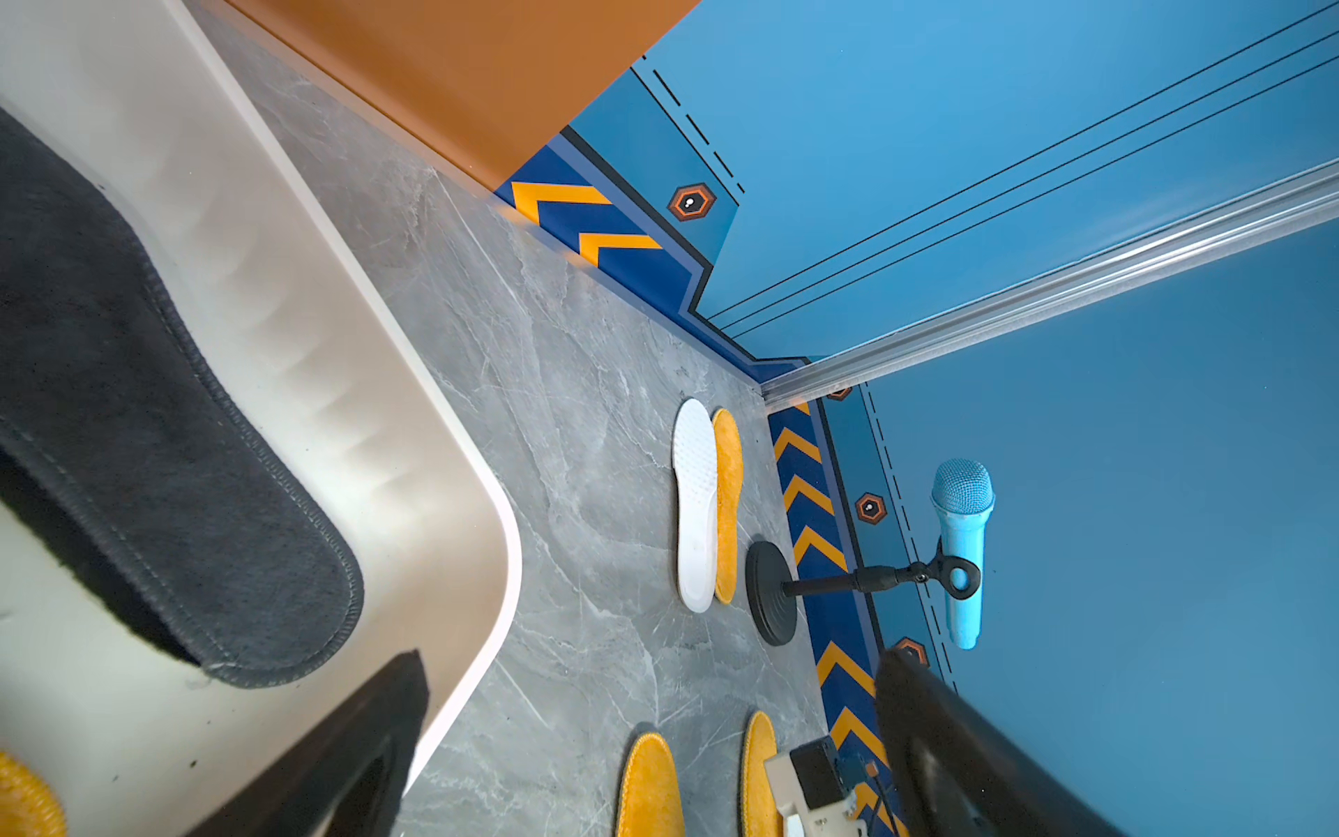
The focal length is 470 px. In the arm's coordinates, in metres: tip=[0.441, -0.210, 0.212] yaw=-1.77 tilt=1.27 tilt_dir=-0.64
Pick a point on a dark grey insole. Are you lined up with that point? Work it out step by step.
Dark grey insole: pixel (146, 480)
Spot straight below the gripper: (277, 705)
Gap right in the image: about -0.071 m
Gap up in the image: about 0.061 m
Image right, in the arm's axes = (cos(yaw), sin(yaw)) = (cos(-1.77), sin(-1.77)) = (-0.198, -0.980)
Image up, in the arm's axes = (-sin(yaw), cos(yaw)) = (0.980, -0.198)
Move = gap right * image right + gap up * image up = -0.071 * (-0.198, -0.980) + 0.061 * (0.980, -0.198) = (0.074, 0.058) m
Goal = tip + move = (0.441, -0.210) + (0.074, 0.058) = (0.515, -0.152) m
Distance to move = sqrt(0.074^2 + 0.058^2) = 0.094 m
Lined up (within 0.02 m)? 0.094 >= 0.02, so no
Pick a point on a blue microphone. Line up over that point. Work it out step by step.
Blue microphone: pixel (964, 492)
Spot straight below the gripper: (277, 705)
Gap right in the image: about 0.380 m
Gap up in the image: about 0.154 m
Image right, in the arm's axes = (cos(yaw), sin(yaw)) = (cos(-1.77), sin(-1.77)) = (-0.198, -0.980)
Image up, in the arm's axes = (-sin(yaw), cos(yaw)) = (0.980, -0.198)
Move = gap right * image right + gap up * image up = 0.380 * (-0.198, -0.980) + 0.154 * (0.980, -0.198) = (0.076, -0.403) m
Goal = tip + move = (0.441, -0.210) + (0.076, -0.403) = (0.517, -0.613) m
Distance to move = sqrt(0.076^2 + (-0.403)^2) = 0.410 m
Lined up already (within 0.02 m)? 0.410 >= 0.02, so no
